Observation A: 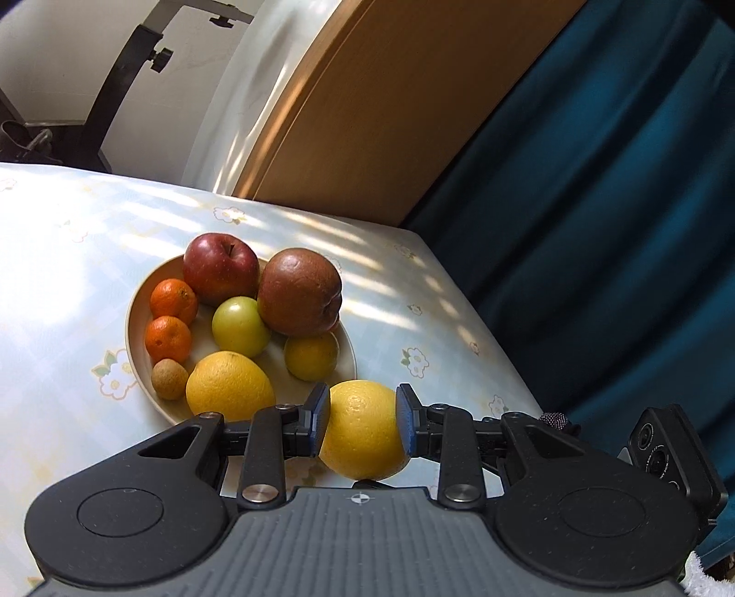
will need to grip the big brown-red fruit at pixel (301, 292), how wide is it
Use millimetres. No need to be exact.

61

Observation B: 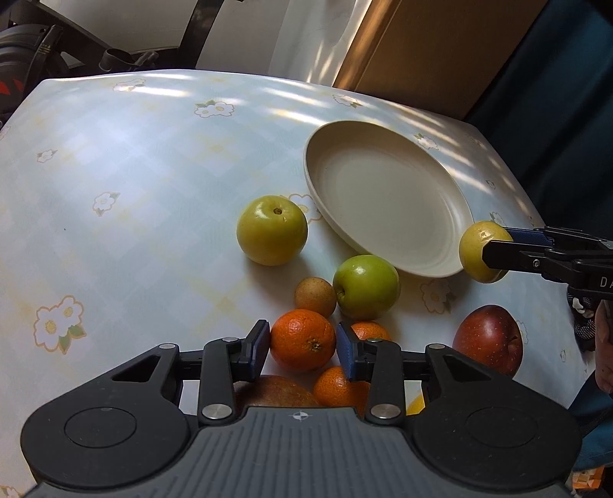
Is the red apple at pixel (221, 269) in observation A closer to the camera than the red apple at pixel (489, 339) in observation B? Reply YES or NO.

NO.

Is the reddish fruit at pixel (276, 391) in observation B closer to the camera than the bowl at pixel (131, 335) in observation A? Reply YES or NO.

YES.

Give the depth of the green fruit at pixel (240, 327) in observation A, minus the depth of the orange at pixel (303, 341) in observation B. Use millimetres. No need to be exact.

96

